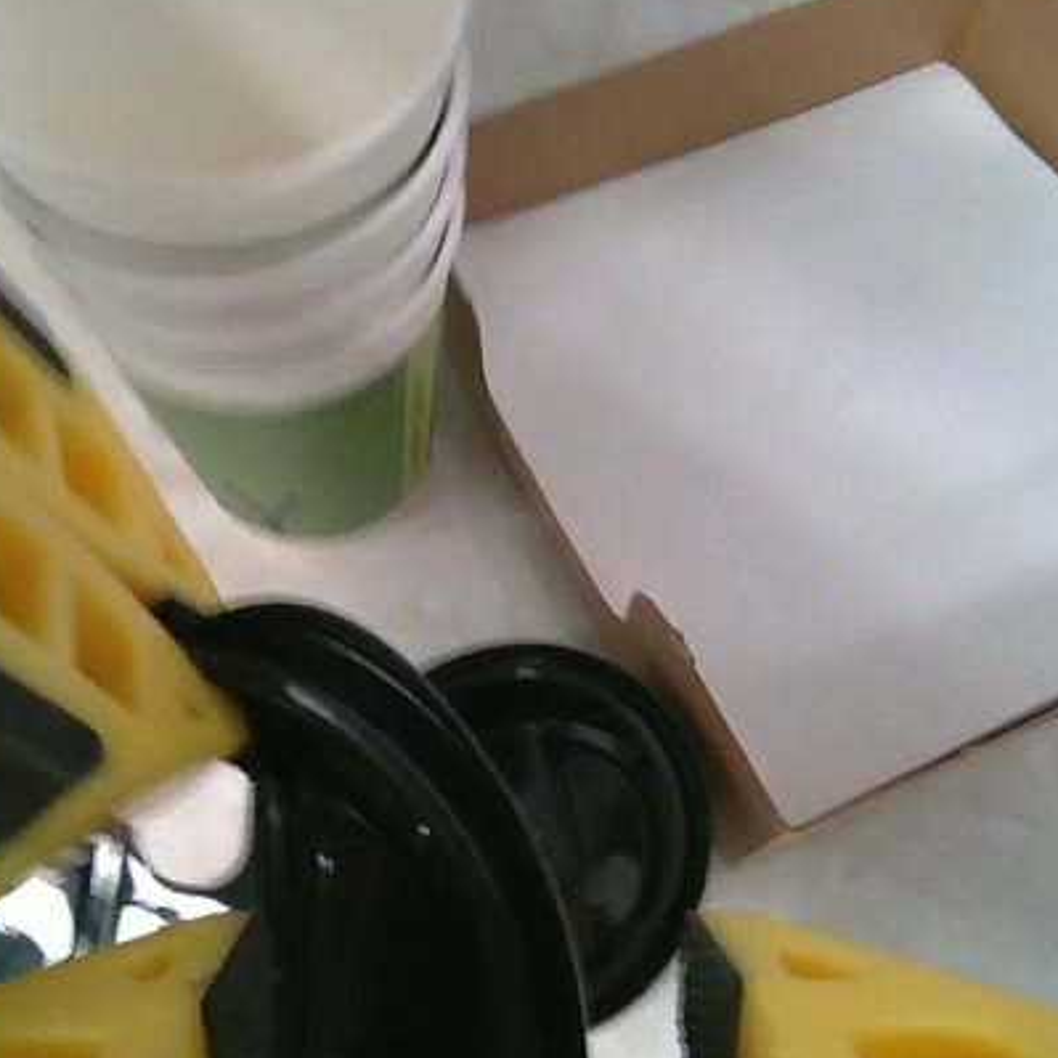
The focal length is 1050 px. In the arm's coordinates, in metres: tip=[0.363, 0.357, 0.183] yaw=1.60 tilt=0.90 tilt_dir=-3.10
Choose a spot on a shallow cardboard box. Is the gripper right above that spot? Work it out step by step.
Shallow cardboard box: at (987, 14)
Spot straight below the gripper: (480, 976)
Gap right in the image ≈ 0.167 m
Gap up in the image ≈ 0.297 m
Image right, in the arm's axes = (cos(yaw), sin(yaw)) = (cos(1.60), sin(1.60)) = (-0.029, 1.000)
Image up, in the arm's axes = (-sin(yaw), cos(yaw)) = (-1.000, -0.029)
Move = gap right × image right + gap up × image up = 0.167 × (-0.029, 1.000) + 0.297 × (-1.000, -0.029) = (-0.302, 0.158) m
Goal = tip + move = (0.363, 0.357) + (-0.302, 0.158) = (0.061, 0.515) m
Length of the move = √((-0.302)² + 0.158²) = 0.341 m
Lined up (within 0.02 m)? 0.341 ≥ 0.02, so no
